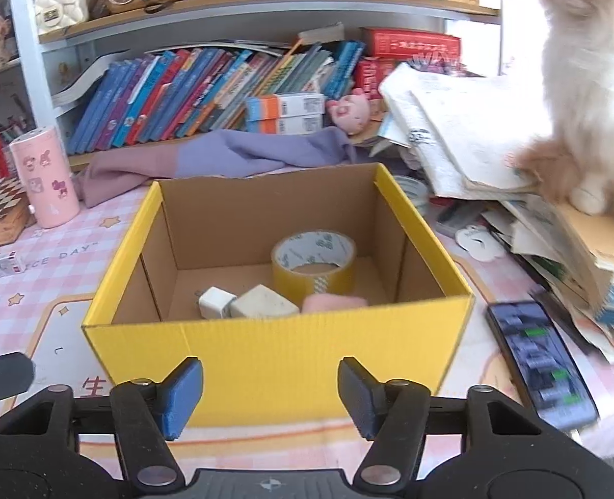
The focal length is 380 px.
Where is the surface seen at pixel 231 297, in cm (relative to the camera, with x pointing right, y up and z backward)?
(-7.1, -4.4, -34.9)

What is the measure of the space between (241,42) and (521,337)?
2.243 feet

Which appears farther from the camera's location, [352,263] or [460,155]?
[460,155]

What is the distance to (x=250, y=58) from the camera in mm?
684

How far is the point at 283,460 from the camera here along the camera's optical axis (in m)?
0.243

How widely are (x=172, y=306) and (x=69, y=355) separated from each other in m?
0.122

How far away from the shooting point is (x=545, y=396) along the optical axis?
10.39 inches

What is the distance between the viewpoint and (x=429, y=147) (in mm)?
510

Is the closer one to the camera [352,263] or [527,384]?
[527,384]

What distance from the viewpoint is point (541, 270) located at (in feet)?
1.337

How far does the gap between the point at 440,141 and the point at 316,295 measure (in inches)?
12.79

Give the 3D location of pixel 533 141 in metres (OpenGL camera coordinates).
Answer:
(0.323, 0.155, -0.455)

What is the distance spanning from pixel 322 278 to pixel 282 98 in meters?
0.450

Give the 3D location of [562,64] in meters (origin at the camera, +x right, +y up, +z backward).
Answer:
(0.266, 0.191, -0.290)

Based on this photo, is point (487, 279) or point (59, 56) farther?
point (59, 56)

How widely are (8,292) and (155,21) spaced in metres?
0.583

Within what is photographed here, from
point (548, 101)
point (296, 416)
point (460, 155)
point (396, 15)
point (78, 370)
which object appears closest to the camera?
point (296, 416)

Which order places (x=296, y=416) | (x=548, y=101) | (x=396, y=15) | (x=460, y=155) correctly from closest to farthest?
(x=296, y=416) < (x=548, y=101) < (x=460, y=155) < (x=396, y=15)

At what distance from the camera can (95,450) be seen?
23.5 cm

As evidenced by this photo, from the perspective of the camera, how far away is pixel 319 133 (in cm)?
70.0

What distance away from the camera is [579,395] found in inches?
10.19

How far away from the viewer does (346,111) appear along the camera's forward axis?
68.0cm

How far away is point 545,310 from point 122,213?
605 millimetres
